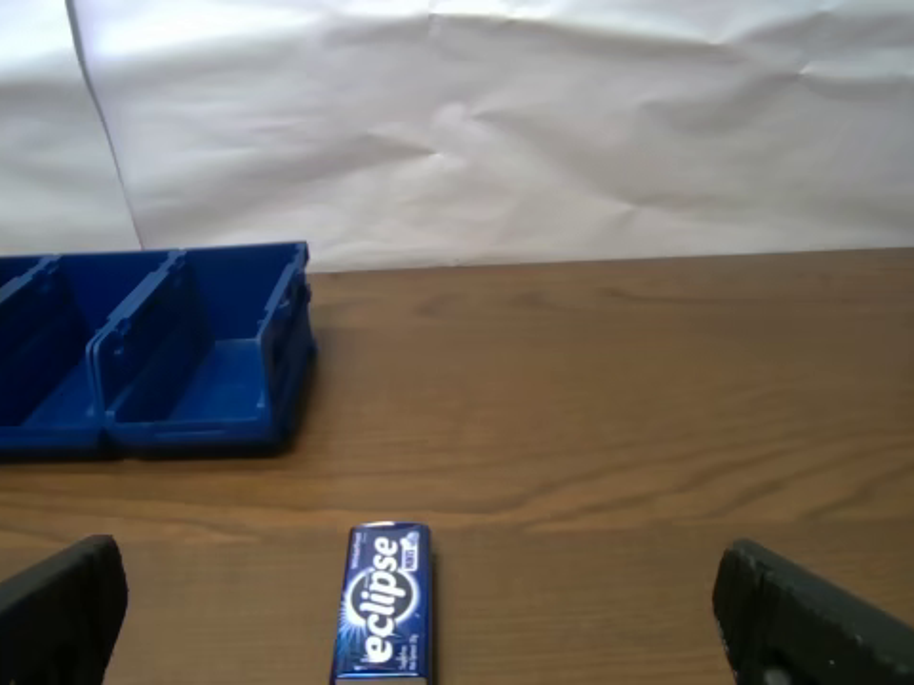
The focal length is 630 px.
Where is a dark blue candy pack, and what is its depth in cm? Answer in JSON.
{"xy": [383, 636], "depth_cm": 24.3}
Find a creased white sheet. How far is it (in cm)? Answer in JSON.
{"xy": [417, 132], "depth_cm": 53.5}
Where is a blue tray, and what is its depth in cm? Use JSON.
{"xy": [143, 351], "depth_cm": 38.8}
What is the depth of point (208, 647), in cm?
27.2
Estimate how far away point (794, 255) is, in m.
0.598
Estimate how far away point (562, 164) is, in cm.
55.0
